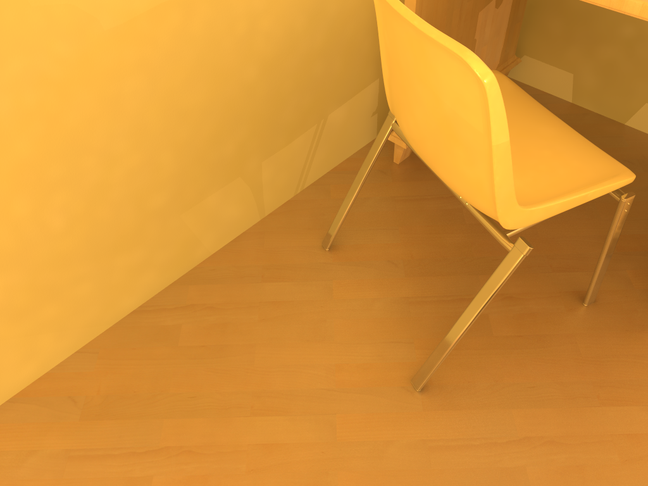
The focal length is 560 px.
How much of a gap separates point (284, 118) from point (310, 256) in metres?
0.40

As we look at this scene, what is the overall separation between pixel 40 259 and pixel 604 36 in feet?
5.89

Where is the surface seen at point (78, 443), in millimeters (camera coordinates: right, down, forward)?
(-555, 455, 1270)

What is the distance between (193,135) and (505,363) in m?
0.93

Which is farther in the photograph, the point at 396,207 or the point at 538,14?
the point at 538,14

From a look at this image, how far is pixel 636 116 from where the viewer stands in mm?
1905

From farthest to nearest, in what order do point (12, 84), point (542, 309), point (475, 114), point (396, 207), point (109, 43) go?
point (396, 207)
point (542, 309)
point (109, 43)
point (12, 84)
point (475, 114)

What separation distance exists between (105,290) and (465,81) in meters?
1.00

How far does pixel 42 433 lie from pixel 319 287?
75 cm

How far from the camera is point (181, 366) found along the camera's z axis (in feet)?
4.57

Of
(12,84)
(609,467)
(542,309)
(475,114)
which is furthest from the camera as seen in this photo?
(542,309)

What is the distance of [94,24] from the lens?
1040 millimetres

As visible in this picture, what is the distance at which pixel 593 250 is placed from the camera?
5.19 ft

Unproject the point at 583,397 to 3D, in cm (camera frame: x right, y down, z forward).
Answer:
(60, 35, 129)

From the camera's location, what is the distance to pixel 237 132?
1454mm

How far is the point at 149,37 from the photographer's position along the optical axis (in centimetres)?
113

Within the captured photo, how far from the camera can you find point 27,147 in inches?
42.0

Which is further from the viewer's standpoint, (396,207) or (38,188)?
(396,207)

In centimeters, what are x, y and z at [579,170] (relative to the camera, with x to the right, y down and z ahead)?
(54, -15, 118)

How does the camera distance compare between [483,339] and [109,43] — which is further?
[483,339]

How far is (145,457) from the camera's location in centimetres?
124

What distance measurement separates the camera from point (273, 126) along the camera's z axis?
1.54m

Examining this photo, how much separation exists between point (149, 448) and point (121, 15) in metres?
0.91
